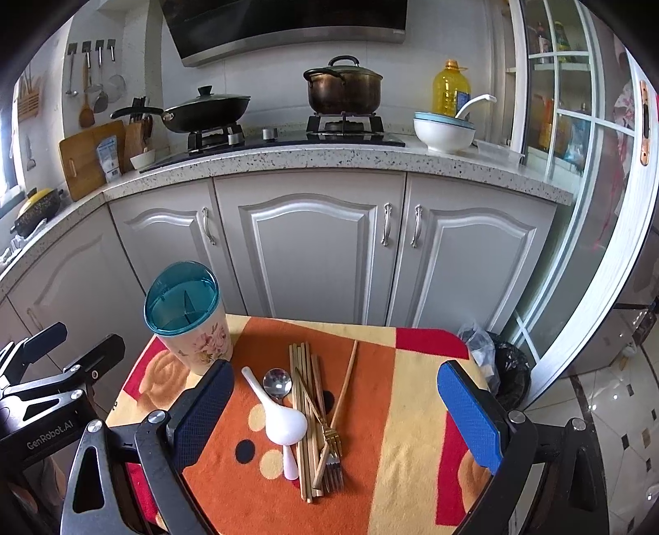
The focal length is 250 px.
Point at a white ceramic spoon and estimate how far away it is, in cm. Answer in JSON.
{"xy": [284, 422], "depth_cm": 28.3}
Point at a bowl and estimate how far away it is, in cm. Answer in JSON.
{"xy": [445, 134], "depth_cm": 41.7}
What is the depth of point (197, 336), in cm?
29.1
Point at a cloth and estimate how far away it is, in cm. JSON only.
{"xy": [412, 476], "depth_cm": 23.5}
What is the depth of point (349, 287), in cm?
68.7
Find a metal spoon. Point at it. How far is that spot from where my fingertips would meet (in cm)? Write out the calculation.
Where the fingertips would meet: at (333, 362), depth: about 12.9 cm
Metal spoon: at (278, 383), depth: about 32.5 cm
Ahead = object depth - fingertip depth = 32.5 - 12.9 = 19.6 cm
Right of the fingertips: about -7.4 cm
Down from the fingertips: about 8.8 cm
Total distance = sqrt(ahead^2 + right^2 + down^2) = sqrt(19.6^2 + (-7.4)^2 + 8.8^2) = 22.7 cm
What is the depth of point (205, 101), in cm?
51.0
